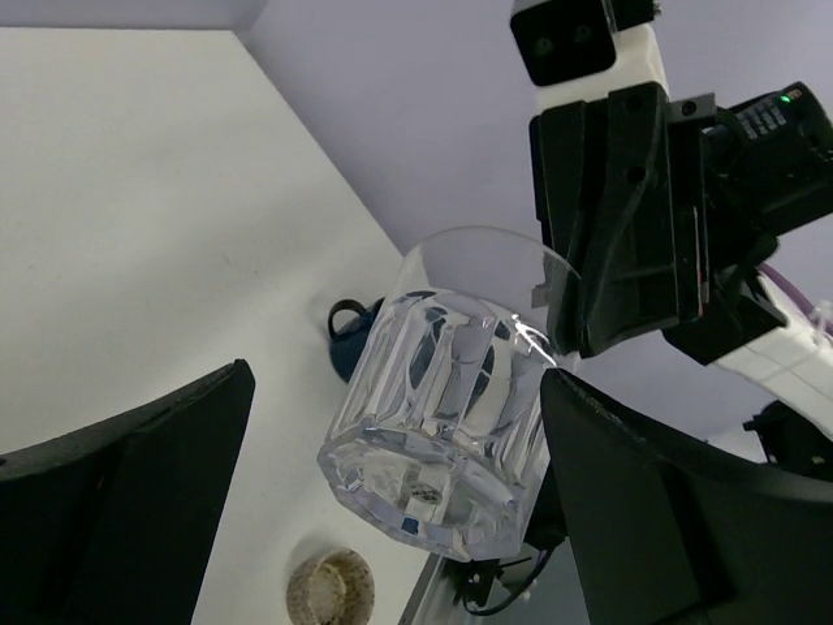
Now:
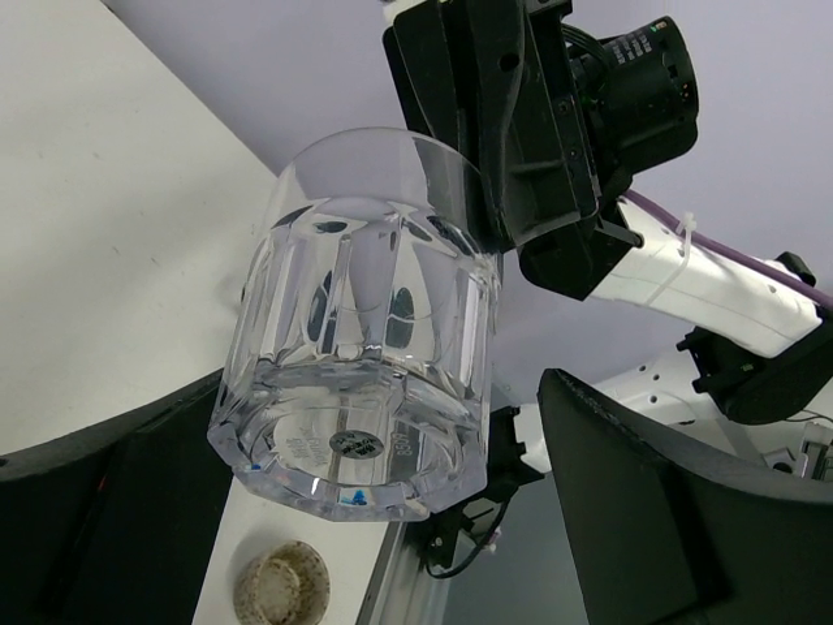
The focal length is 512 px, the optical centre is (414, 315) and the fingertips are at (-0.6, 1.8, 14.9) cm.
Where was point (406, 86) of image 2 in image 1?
[540, 172]
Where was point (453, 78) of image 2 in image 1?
[581, 179]
